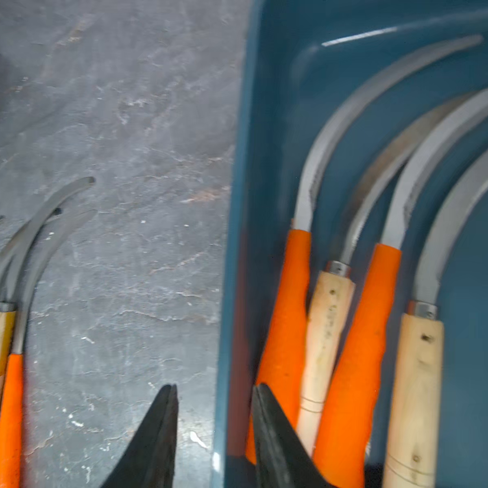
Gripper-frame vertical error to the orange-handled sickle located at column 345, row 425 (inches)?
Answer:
The gripper's vertical error to the orange-handled sickle located at column 345, row 425, expressed in its own frame, is 3.2 in down.
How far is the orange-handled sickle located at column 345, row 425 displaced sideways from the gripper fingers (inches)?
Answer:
3.1 in to the right to line up with the orange-handled sickle located at column 345, row 425.
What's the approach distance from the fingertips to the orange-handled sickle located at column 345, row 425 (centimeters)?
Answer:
4.2 cm along the approach axis.
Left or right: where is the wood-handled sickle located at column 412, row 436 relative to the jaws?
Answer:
Right, I think.
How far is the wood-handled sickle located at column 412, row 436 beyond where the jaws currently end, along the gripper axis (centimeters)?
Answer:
I'd say 2.9 cm.
